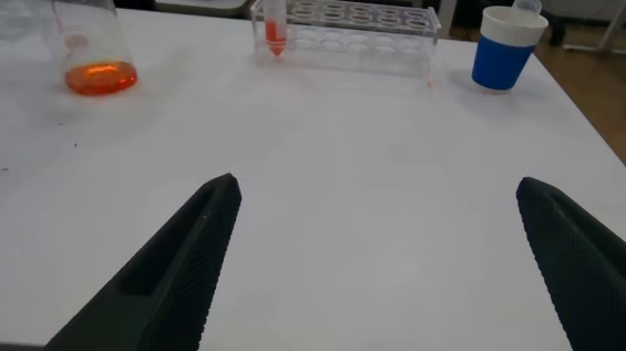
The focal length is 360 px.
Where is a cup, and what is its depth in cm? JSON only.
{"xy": [511, 33], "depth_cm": 42.0}
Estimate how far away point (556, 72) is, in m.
2.359
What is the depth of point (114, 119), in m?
0.377
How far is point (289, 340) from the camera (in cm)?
22.4
